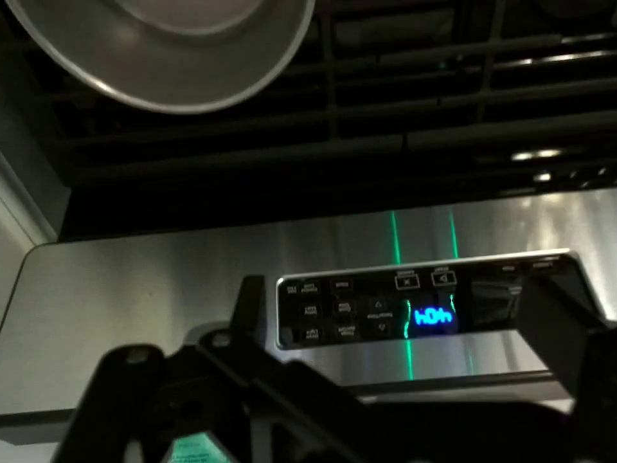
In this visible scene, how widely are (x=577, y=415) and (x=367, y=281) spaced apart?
0.327 meters

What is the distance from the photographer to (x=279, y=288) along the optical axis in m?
0.410

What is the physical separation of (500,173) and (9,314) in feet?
1.601

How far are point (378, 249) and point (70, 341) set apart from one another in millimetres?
275

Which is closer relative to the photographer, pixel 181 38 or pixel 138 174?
pixel 181 38

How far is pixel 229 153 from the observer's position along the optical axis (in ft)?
1.623

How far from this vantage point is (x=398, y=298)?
1.296 feet

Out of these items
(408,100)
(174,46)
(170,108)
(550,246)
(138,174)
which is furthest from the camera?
(138,174)

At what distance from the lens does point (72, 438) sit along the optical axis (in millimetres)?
83

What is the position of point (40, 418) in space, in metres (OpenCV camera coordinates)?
(-0.205, 0.143, 0.359)

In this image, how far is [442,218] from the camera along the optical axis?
434mm

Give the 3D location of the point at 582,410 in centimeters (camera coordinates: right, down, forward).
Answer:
(4.9, 3.2, 8.4)

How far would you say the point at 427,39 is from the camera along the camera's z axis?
42.4 cm

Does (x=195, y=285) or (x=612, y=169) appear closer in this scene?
(x=195, y=285)

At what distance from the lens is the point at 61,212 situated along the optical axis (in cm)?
58.0

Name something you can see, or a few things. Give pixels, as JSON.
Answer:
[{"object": "green scrap", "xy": [196, 449]}]

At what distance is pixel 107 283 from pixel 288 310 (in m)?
0.169

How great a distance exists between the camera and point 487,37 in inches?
16.40
